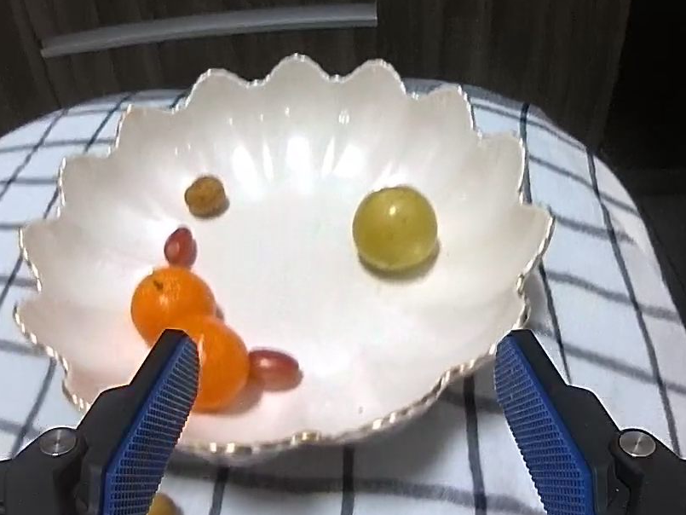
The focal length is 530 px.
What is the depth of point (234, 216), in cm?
34.6
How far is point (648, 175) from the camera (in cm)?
71.4
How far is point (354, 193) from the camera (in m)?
0.35
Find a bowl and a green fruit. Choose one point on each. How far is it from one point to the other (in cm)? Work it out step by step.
Bowl: at (298, 142), depth ≈ 37.3 cm
Green fruit: at (393, 223), depth ≈ 27.9 cm
Gap in the image plane ≈ 7.9 cm
Depth gap = 37.3 - 27.9 = 9.4 cm
Total distance = √(gap in the image plane² + depth gap²) = √(7.9² + 9.4²) = 12.3 cm
